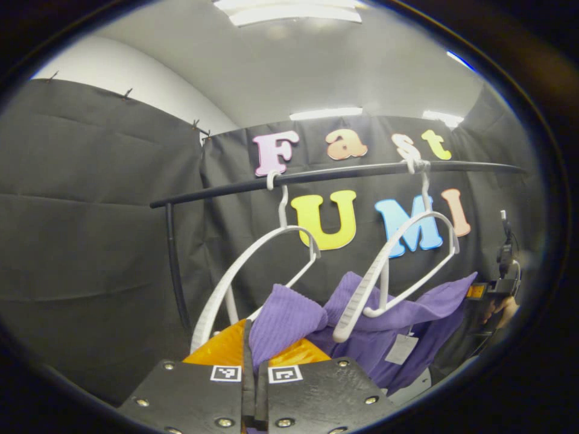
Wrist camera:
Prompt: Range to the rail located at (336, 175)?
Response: about 10.3 inches

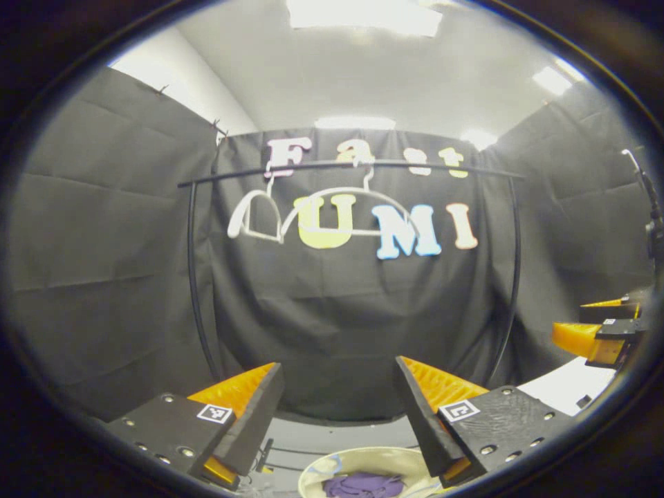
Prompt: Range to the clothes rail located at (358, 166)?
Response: about 18.1 inches

